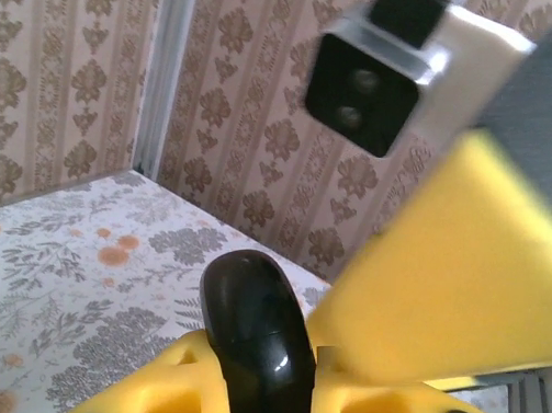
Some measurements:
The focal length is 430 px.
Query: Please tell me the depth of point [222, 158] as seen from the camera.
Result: I'd estimate 79 cm.
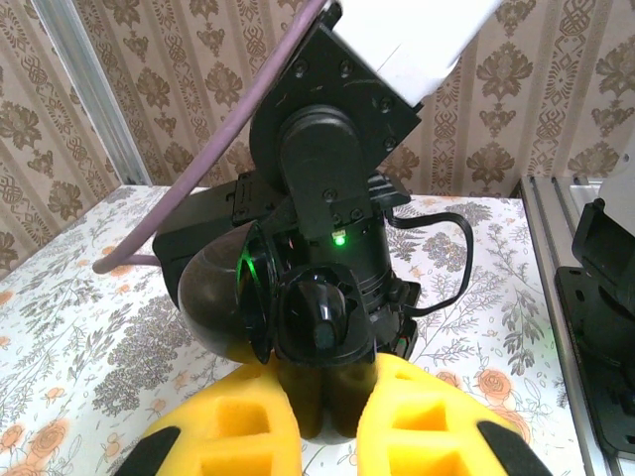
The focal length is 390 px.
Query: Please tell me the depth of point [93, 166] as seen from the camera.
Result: I'd estimate 73 cm.
